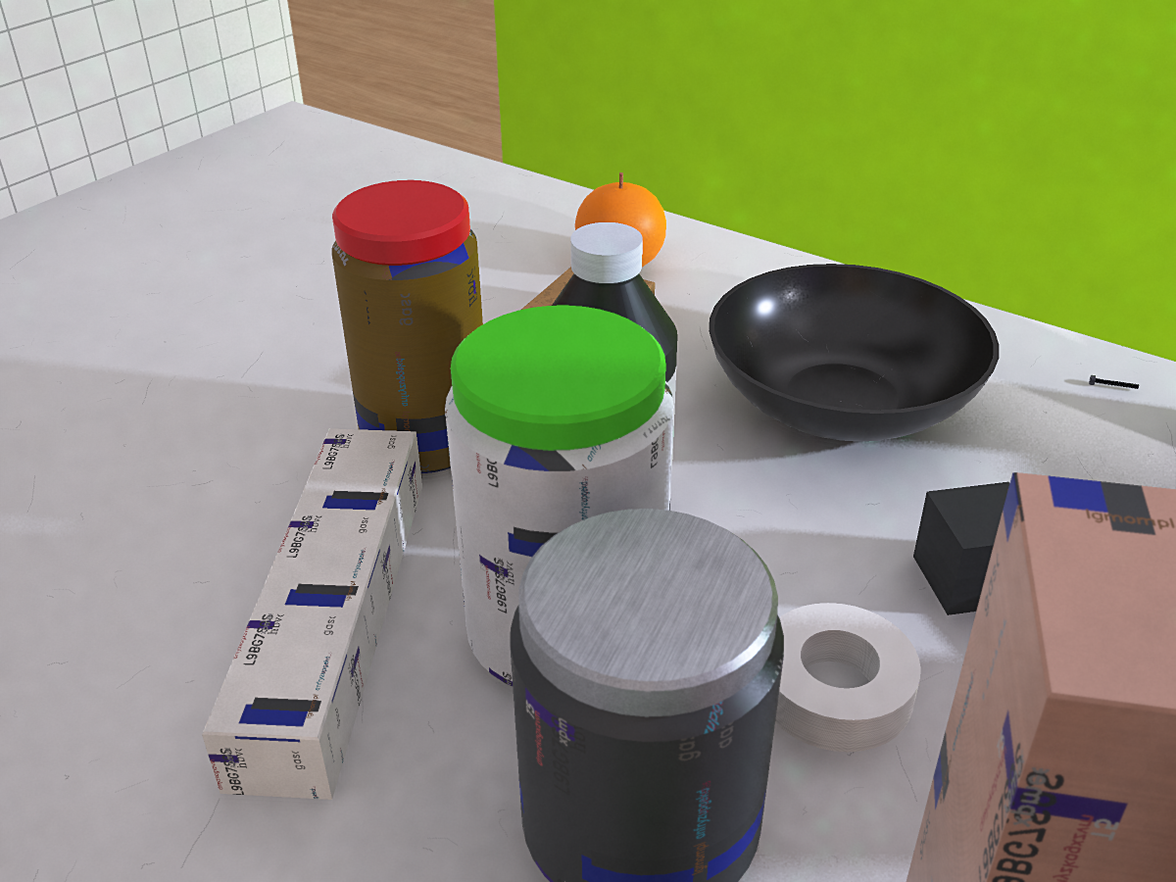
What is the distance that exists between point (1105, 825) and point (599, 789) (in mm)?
157

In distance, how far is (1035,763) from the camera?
24.8cm

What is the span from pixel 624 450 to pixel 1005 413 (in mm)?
318

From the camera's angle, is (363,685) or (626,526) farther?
(363,685)

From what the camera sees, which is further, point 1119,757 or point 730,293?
point 730,293

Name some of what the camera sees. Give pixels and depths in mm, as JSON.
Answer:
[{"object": "jar", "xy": [548, 446], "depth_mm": 413}]

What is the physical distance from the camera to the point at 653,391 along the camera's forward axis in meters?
0.42

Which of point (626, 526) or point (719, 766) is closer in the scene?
point (719, 766)

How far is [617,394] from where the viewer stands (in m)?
0.42

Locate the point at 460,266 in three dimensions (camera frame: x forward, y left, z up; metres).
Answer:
(0.552, 0.060, 0.081)

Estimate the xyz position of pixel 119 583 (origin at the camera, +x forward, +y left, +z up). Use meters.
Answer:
(0.550, 0.217, -0.066)

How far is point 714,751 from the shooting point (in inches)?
14.10

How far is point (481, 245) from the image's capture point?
819 mm

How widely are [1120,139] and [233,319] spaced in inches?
27.44

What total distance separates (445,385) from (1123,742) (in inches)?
15.52

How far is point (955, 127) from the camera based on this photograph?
3.346 feet

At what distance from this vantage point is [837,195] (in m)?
1.12

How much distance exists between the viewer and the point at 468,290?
565mm
